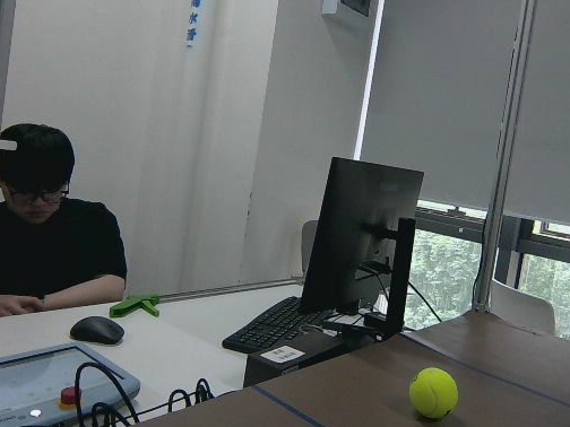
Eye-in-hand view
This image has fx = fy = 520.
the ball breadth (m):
0.066
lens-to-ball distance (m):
0.728
